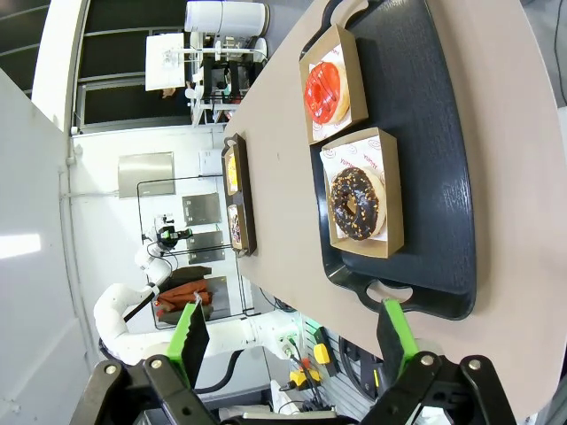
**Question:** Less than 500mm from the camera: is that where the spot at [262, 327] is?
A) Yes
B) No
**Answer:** B)

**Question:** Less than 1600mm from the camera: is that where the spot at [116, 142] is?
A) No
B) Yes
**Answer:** A)

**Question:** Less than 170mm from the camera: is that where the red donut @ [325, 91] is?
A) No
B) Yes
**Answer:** A)

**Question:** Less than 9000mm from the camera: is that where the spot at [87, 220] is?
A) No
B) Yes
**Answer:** B)

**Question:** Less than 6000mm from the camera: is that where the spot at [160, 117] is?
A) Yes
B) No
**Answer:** A)

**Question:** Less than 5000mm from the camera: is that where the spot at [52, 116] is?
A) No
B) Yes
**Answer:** B)

